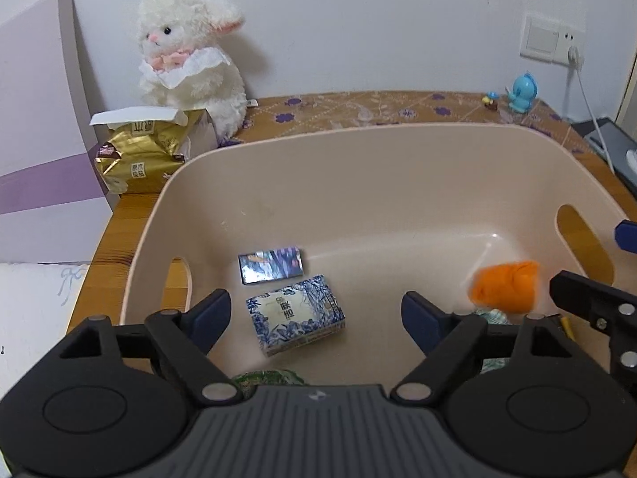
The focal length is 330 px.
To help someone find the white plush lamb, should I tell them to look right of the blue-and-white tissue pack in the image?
no
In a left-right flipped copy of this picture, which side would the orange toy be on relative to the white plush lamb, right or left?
left
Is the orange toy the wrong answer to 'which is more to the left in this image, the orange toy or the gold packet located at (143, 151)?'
yes
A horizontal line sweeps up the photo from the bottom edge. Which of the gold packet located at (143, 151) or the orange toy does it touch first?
the orange toy
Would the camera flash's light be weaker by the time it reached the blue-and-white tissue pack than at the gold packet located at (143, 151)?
no
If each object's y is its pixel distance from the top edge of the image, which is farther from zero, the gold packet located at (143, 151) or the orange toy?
the orange toy
